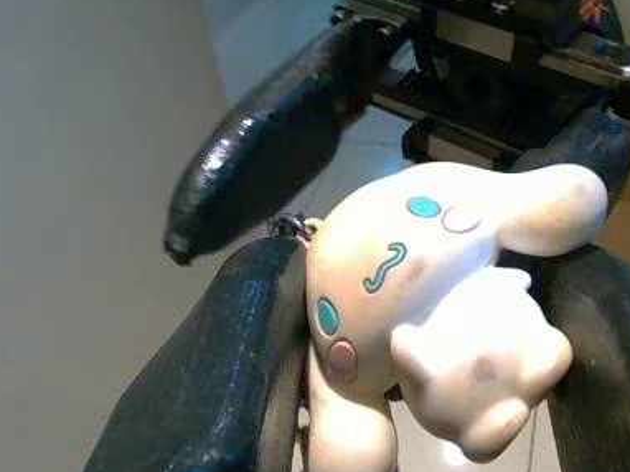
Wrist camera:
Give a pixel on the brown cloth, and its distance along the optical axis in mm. no brown cloth in this image
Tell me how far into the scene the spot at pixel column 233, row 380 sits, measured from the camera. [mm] roughly 68 millimeters
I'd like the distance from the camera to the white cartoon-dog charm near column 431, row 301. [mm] roughly 83 millimeters
